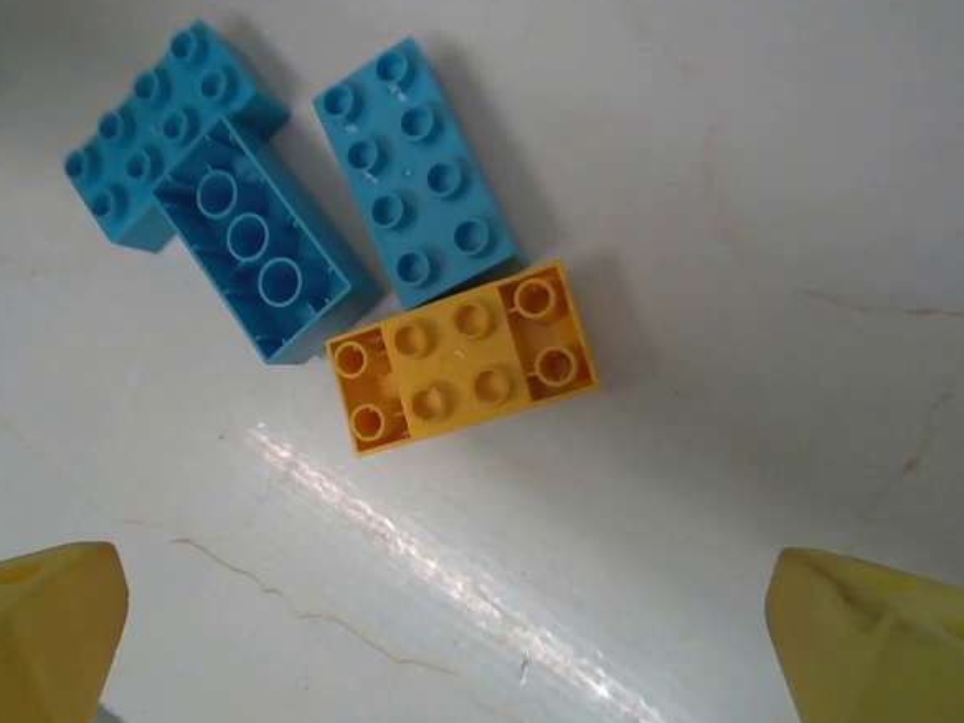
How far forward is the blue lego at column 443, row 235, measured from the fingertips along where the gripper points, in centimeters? 8.5 centimeters or so.
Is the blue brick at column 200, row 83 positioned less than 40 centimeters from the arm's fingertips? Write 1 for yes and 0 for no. 1
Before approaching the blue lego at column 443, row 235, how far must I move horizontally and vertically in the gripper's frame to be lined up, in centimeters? Move 0.1 centimeters to the left and 2.5 centimeters up.
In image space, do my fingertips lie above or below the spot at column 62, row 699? The fingertips appear above the spot at column 62, row 699 in the picture.
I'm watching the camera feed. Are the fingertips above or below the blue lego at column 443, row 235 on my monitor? In the frame, the fingertips are below the blue lego at column 443, row 235.
